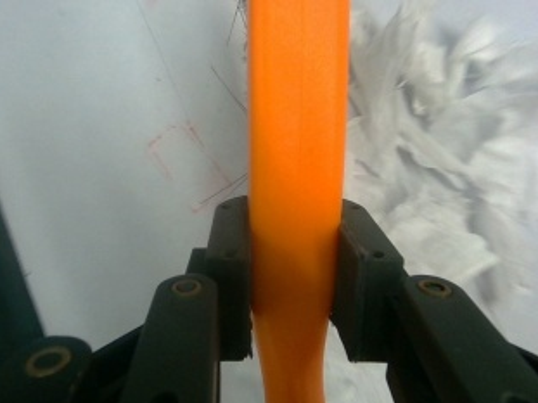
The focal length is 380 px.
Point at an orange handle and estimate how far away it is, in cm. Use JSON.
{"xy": [298, 28], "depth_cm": 7.8}
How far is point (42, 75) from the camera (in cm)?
19.9
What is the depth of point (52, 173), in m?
0.194
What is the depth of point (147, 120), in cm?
19.3
